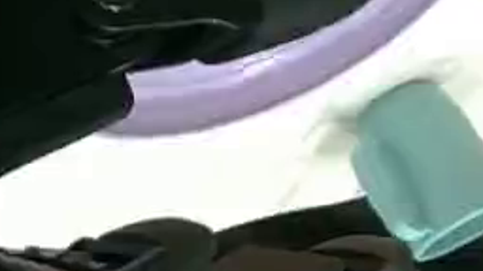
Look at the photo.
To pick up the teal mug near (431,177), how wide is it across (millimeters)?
80 millimeters

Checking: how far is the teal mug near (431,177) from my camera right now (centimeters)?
44.8 centimeters

